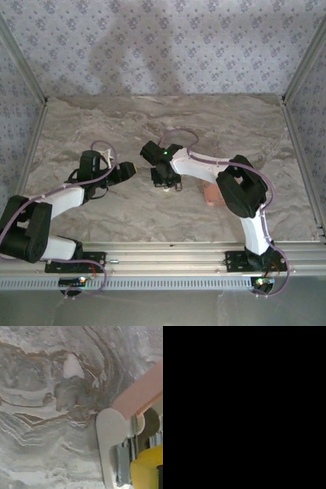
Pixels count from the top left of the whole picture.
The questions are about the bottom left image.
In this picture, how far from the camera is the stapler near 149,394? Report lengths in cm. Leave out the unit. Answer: 19.4
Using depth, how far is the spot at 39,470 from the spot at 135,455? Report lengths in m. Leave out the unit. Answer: 0.080
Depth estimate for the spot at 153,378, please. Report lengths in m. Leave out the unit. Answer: 0.188
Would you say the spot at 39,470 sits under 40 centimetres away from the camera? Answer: yes
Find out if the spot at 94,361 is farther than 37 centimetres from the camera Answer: no
